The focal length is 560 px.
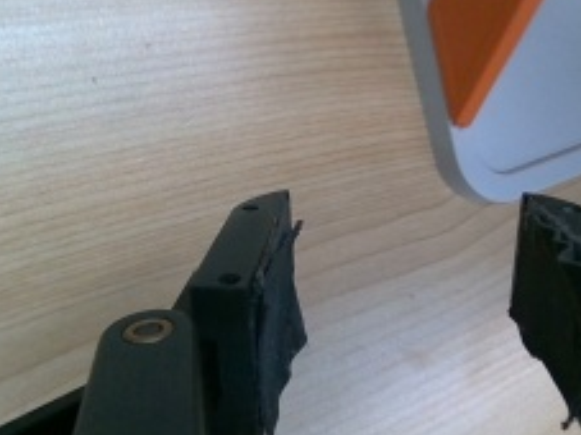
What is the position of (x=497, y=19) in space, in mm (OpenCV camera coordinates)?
(54, -52, 141)

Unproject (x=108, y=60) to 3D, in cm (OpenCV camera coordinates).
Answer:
(-4.7, -4.1, 15.3)

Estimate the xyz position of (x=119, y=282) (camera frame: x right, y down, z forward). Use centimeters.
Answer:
(-4.6, 1.8, 15.8)

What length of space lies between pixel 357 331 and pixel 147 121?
91mm

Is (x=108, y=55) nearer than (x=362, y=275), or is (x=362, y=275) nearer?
(x=108, y=55)

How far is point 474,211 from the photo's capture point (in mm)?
194

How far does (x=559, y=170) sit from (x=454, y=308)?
0.205ft

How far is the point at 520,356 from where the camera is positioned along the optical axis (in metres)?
0.205

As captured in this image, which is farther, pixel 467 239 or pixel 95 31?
pixel 467 239

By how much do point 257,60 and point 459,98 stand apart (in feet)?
0.203

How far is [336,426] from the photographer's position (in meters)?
0.181

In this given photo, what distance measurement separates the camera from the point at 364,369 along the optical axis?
18.4 centimetres

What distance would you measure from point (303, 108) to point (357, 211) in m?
0.037

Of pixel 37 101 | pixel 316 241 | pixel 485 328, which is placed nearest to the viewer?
pixel 37 101

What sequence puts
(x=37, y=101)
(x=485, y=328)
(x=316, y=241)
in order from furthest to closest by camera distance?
(x=485, y=328) → (x=316, y=241) → (x=37, y=101)

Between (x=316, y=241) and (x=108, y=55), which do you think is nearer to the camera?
(x=108, y=55)

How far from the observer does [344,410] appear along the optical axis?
0.182 m

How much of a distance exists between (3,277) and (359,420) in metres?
0.115

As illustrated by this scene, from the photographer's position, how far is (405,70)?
181 mm

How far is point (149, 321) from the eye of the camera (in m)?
0.076

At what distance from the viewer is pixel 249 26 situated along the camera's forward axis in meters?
0.164

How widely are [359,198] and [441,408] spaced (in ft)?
0.273

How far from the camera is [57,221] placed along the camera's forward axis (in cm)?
15.2
